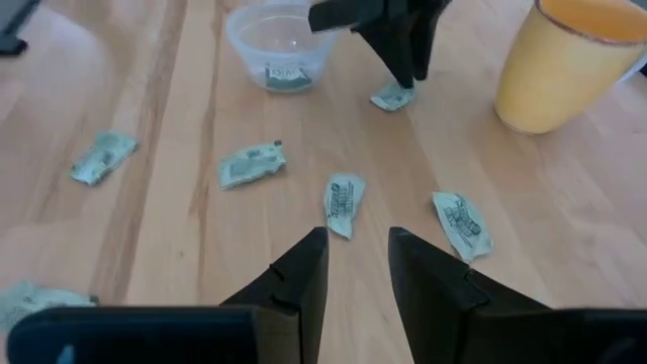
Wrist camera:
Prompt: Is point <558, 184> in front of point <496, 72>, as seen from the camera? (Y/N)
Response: Y

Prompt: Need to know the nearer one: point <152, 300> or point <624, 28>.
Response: Point <152, 300> is nearer.

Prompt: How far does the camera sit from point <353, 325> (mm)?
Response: About 205 mm.

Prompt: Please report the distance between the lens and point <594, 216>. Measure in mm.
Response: The depth is 261 mm.

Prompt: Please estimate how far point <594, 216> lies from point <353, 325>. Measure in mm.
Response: Somewhere around 218 mm.

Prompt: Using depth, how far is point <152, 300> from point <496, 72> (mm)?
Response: My estimate is 406 mm.

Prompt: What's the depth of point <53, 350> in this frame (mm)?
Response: Around 36 mm.

